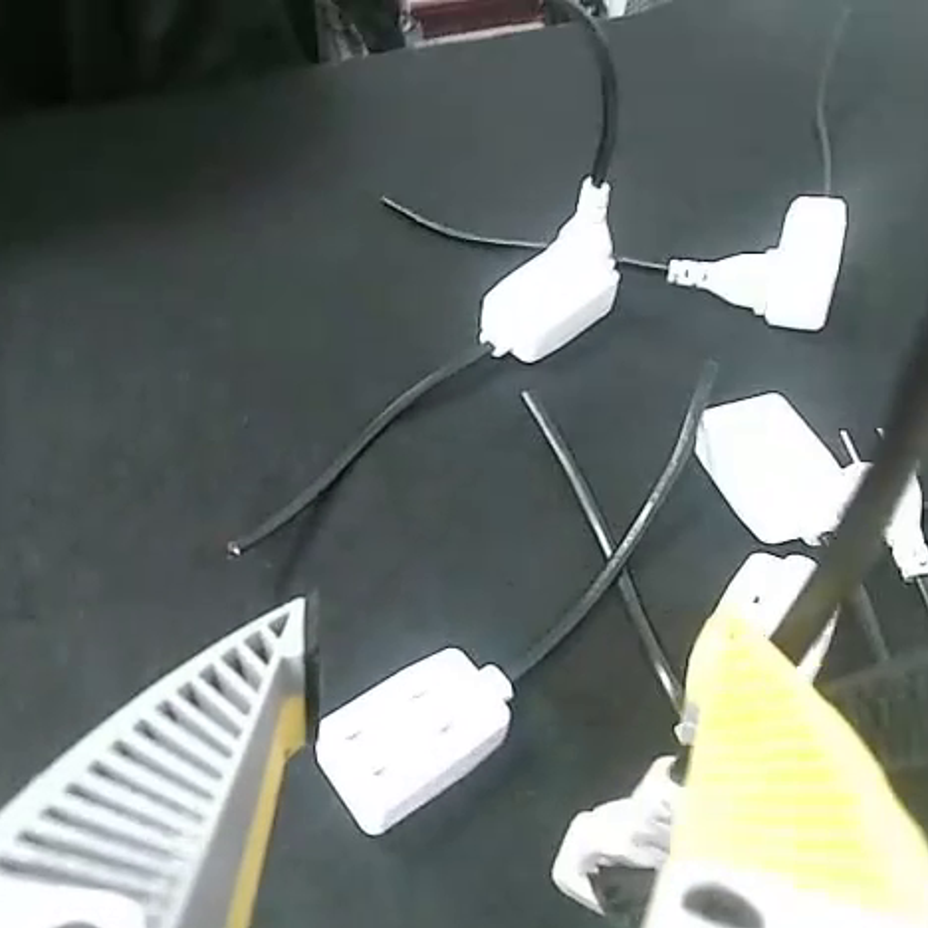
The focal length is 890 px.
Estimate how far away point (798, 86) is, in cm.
40.3
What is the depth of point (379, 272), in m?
0.35
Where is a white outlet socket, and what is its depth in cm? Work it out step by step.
Pixel: (409, 740)
Opposite edges: (333, 789), (504, 674)
Size in the image = sqrt((504 - 333)^2 + (789 - 674)^2) = 206 px
True size: about 5.7 cm
Depth = focal length * true size / size in the image = 890 * 5.7 / 206 = 24.6 cm
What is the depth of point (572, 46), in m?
0.43
